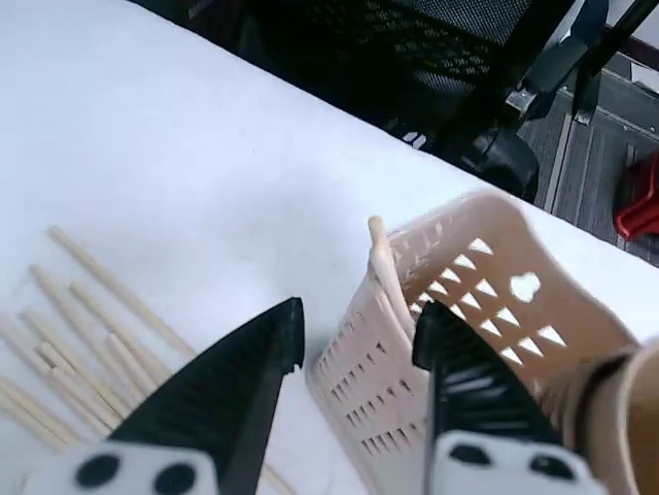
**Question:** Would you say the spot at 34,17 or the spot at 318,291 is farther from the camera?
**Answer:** The spot at 34,17 is the farther one.

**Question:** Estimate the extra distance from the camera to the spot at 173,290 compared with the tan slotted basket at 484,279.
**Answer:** About 6.7 centimetres.

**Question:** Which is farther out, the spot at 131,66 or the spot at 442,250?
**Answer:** It would be the spot at 131,66.

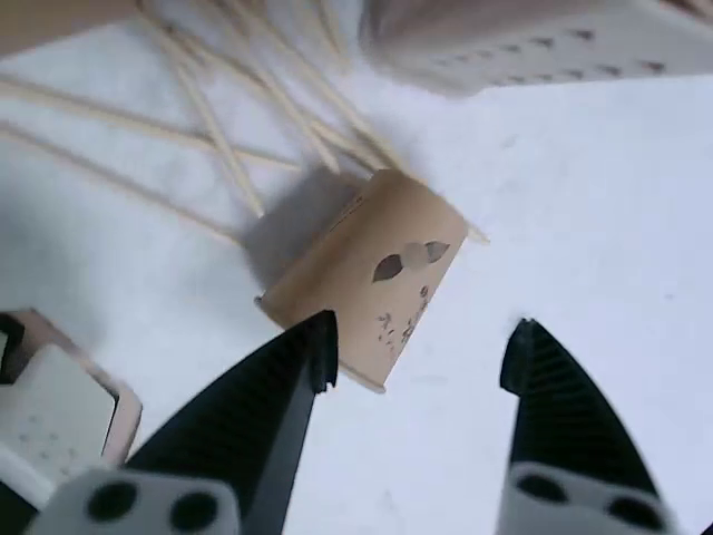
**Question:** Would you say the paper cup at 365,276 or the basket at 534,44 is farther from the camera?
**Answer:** The paper cup is the farther one.

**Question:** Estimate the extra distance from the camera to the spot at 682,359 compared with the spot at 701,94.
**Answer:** About 5.3 centimetres.

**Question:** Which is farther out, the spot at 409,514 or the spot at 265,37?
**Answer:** It would be the spot at 409,514.

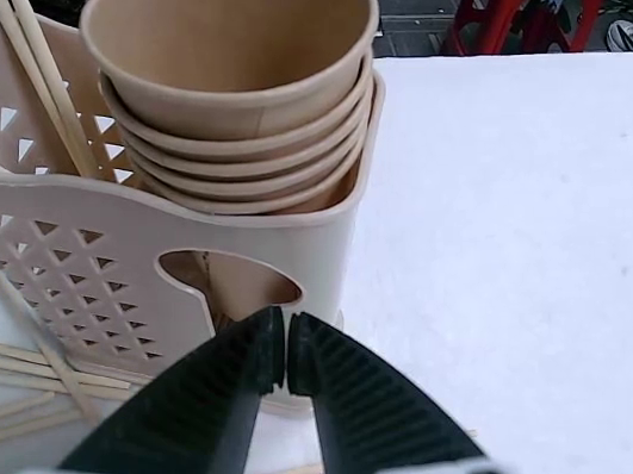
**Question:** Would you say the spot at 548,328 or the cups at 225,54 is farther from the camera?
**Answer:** The spot at 548,328 is the farther one.

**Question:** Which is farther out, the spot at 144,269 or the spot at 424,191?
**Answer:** It would be the spot at 424,191.

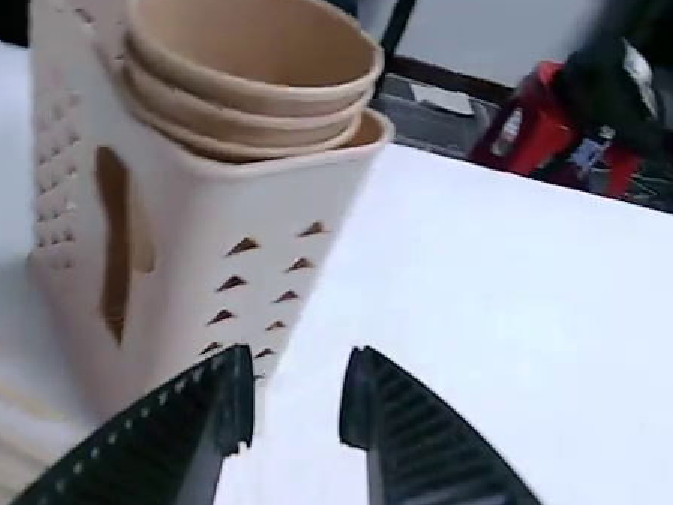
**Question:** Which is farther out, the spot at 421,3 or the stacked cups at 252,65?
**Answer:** It would be the spot at 421,3.

